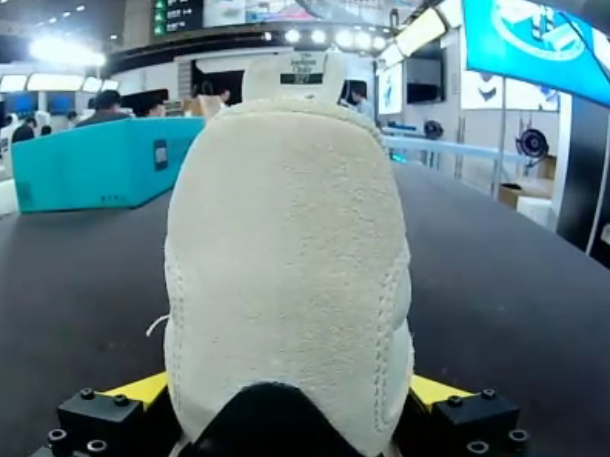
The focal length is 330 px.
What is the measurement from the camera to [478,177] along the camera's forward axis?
3798 millimetres

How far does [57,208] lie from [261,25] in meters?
6.41

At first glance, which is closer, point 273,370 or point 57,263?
point 273,370

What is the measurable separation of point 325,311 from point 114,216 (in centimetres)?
45.2

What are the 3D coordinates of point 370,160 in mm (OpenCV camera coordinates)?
(15, -16, 73)

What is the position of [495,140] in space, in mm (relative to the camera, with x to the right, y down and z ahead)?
(2460, -1171, 3601)

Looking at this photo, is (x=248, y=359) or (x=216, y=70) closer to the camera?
(x=248, y=359)

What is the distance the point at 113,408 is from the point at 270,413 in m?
0.04

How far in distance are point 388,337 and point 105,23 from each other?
7.63 m

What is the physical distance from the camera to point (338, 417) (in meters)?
0.06

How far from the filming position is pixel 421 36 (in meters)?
4.83

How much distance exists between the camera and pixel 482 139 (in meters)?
3.89

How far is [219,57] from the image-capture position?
5.69m

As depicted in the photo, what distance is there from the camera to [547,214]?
5.239 feet

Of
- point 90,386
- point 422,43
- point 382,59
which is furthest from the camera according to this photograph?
point 382,59

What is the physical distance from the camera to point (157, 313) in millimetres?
199

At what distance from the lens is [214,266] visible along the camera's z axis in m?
0.07

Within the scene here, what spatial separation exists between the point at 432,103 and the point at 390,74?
3.334 ft

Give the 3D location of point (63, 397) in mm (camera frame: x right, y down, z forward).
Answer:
(-122, 84, 114)

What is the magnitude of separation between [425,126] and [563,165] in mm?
3634

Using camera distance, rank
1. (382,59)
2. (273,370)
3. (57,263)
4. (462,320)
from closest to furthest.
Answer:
(273,370) < (462,320) < (57,263) < (382,59)

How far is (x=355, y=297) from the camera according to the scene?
67mm

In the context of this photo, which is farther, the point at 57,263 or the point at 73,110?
the point at 73,110
